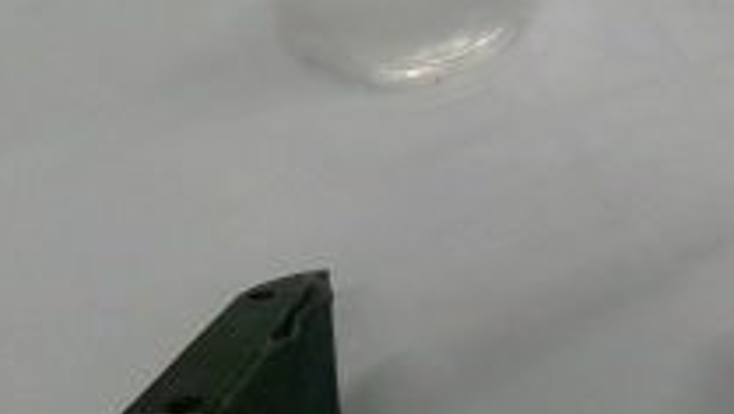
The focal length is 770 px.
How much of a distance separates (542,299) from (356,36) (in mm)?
68

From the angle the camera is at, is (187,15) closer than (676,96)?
No

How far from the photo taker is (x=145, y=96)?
0.153 meters

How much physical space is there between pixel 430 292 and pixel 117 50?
8.2 cm

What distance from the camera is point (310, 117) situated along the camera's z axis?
5.69 inches

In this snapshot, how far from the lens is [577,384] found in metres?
0.107

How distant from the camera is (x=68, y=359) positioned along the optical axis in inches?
4.81

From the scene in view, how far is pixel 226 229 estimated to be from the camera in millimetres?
132

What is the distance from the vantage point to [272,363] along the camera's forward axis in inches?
3.06

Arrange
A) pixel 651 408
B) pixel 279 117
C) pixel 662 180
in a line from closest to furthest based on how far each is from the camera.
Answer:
1. pixel 651 408
2. pixel 662 180
3. pixel 279 117

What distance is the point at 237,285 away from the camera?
0.126 metres

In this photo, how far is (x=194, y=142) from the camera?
0.475 ft

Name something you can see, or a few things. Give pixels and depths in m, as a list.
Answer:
- cup (402, 5): 0.159 m

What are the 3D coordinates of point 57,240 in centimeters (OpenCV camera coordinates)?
(-5.0, 0.6, 13.6)

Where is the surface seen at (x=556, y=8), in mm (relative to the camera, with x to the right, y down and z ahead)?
(38, -40, 153)

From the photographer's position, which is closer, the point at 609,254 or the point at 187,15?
the point at 609,254

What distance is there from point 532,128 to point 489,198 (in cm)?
1.7
